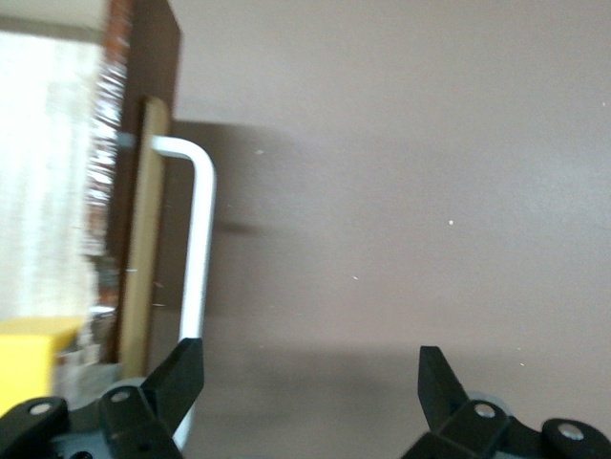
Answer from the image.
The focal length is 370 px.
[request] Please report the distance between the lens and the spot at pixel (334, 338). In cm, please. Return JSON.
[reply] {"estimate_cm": 33.7}
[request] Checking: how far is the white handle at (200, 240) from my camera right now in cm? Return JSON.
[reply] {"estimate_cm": 20.2}
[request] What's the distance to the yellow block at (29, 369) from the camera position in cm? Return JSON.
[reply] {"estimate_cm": 16.4}
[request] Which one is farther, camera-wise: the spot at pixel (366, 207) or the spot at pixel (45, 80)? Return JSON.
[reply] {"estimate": "spot at pixel (366, 207)"}
